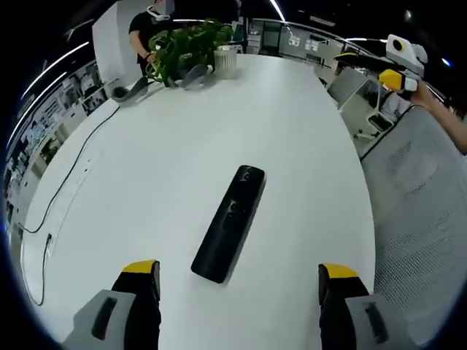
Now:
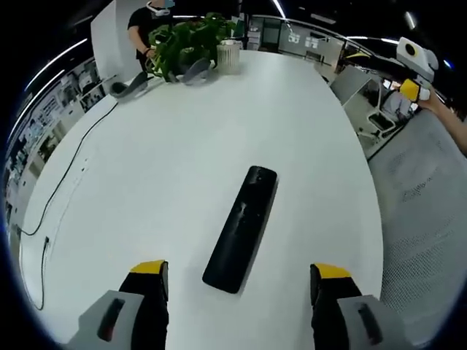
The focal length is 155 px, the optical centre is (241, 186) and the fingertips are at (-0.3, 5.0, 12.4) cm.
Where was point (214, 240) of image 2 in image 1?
[204, 233]
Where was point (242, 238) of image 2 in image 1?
[229, 231]
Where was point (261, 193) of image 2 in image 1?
[248, 190]
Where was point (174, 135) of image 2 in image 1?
[172, 138]
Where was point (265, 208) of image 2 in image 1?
[252, 204]
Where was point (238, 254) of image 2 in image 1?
[226, 248]
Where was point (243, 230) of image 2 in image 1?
[230, 224]
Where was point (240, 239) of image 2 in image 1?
[227, 233]
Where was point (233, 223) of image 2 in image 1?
[220, 218]
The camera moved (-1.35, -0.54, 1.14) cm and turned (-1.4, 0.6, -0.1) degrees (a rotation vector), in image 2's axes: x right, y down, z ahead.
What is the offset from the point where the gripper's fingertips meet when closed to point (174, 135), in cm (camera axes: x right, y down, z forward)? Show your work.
Match in image 1: (172, 138)
Lens distortion: too large to triangulate
Depth by eye ≈ 26.4 cm
Right of the camera ≈ -12.8 cm
Down from the camera ≈ -9.7 cm
From the fingertips = (right, down, depth) − fingertips = (-12.8, -9.7, 26.4) − (-0.3, 5.0, 12.4) = (-12.5, -14.7, 14.0) cm
Between the fingers? no
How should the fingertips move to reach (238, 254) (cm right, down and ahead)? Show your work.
Match in image 1: (226, 248)
Lens distortion: too large to triangulate
Depth by eye ≈ 14.8 cm
Right of the camera ≈ -0.2 cm
Down from the camera ≈ 7.0 cm
From the fingertips = (right, down, depth) − fingertips = (-0.2, 7.0, 14.8) − (-0.3, 5.0, 12.4) = (0.1, 2.0, 2.4) cm
Between the fingers? no
